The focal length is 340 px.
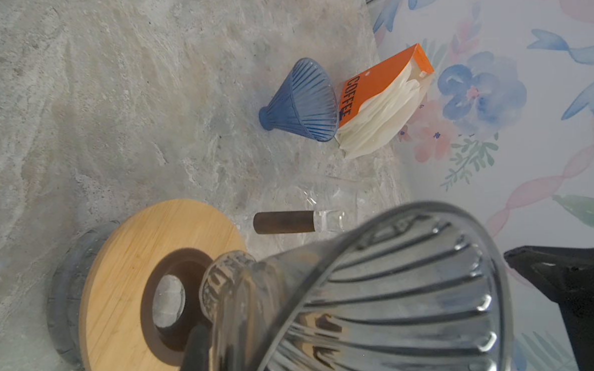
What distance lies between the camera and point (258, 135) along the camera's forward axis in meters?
0.43

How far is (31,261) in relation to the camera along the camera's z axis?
217 mm

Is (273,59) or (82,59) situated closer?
(82,59)

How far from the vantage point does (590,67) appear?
2.174 feet

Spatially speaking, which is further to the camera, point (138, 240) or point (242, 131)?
point (242, 131)

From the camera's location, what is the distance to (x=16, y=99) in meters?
0.22

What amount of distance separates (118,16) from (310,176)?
32.5cm

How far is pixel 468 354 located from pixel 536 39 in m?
0.73

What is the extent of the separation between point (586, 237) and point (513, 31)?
0.35 meters

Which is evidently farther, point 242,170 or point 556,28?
point 556,28

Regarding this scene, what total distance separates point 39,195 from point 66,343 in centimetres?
10.2

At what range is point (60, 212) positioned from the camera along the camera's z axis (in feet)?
0.77

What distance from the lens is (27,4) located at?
22.7 centimetres

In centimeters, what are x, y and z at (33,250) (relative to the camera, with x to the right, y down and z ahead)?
(-19.5, 4.7, 21.9)

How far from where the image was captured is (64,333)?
208 mm

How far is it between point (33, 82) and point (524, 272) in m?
0.37

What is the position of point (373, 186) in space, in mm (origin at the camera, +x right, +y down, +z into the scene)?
(131, -2, 661)

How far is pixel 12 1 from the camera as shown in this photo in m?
0.22

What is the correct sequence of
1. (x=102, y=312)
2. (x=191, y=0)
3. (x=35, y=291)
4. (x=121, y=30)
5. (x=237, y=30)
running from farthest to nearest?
(x=237, y=30), (x=191, y=0), (x=121, y=30), (x=35, y=291), (x=102, y=312)

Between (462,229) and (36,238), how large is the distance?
266mm

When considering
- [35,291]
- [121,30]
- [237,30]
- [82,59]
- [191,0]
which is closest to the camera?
[35,291]

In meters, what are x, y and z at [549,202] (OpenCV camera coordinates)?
(0.434, 0.021, 0.720)

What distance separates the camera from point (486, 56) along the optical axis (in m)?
0.73
